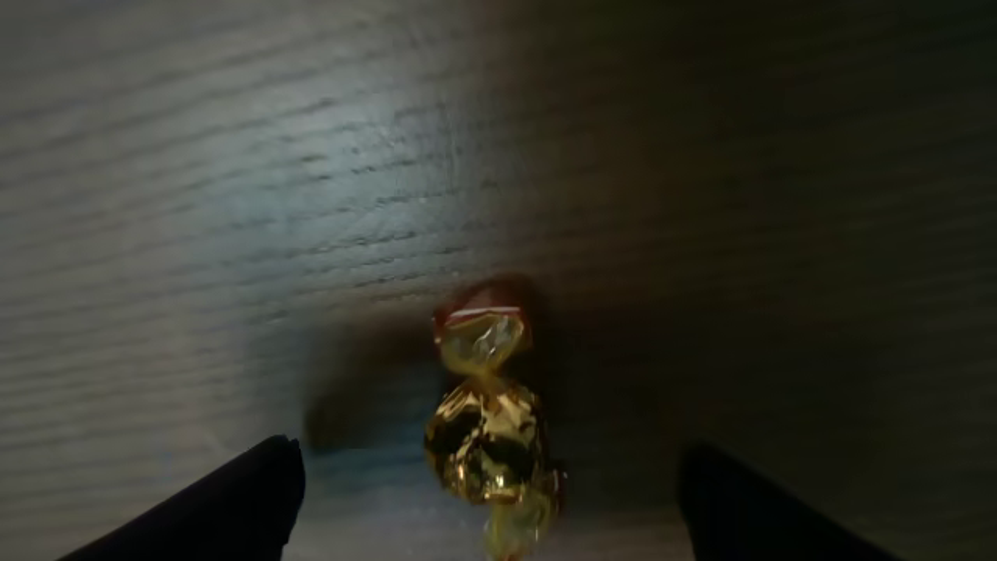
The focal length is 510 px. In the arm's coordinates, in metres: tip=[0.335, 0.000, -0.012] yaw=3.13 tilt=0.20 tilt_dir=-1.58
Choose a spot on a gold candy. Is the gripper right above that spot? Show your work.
Gold candy: pixel (486, 421)
Going straight down, the gripper lands at: (497, 442)
Error right in the picture ≈ -0.002 m
Error up in the picture ≈ 0.011 m
Picture right, in the arm's axes = (cos(yaw), sin(yaw)) = (cos(3.13), sin(3.13)) = (-1.000, 0.012)
Picture up, in the arm's axes = (-sin(yaw), cos(yaw)) = (-0.012, -1.000)
Move = error right * picture right + error up * picture up = -0.002 * (-1.000, 0.012) + 0.011 * (-0.012, -1.000) = (0.002, -0.011) m
New position = tip + move = (0.335, 0.000) + (0.002, -0.011) = (0.337, -0.011) m
Distance to move = sqrt(0.002^2 + (-0.011)^2) = 0.011 m
Lined up (within 0.02 m)? 0.011 < 0.02, so yes
